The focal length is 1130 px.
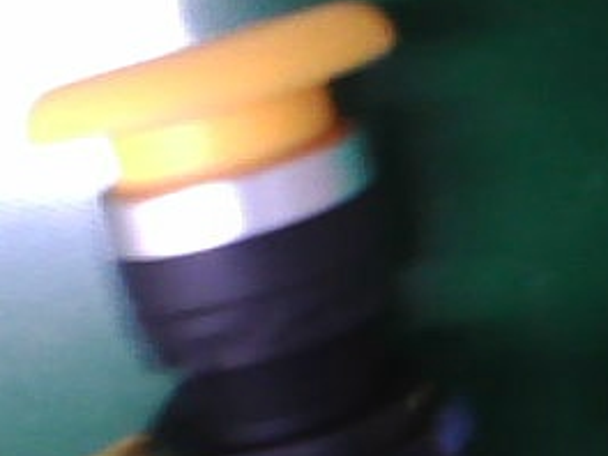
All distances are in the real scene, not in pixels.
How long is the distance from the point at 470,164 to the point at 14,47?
0.057 metres

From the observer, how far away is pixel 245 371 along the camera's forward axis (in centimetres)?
11.2

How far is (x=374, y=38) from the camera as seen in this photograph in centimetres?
11.6

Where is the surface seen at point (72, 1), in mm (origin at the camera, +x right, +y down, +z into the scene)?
(-28, -27, 139)

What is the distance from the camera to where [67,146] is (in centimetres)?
14.1

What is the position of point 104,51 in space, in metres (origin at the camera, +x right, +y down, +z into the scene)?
(-0.024, -0.021, 0.139)

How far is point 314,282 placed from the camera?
11.1cm

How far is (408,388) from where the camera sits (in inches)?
4.41

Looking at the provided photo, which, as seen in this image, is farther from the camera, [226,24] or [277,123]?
[226,24]

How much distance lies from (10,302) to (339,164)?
5.4 centimetres

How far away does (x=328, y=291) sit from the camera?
0.112 meters

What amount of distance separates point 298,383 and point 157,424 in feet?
0.066

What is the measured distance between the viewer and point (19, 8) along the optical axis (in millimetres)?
139

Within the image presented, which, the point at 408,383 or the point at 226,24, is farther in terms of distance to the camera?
the point at 226,24

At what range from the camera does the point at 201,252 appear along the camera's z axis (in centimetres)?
10.9

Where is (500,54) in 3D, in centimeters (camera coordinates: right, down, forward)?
(2.4, -2.1, 13.7)

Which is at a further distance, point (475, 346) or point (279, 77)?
point (475, 346)

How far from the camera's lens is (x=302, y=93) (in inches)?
4.43
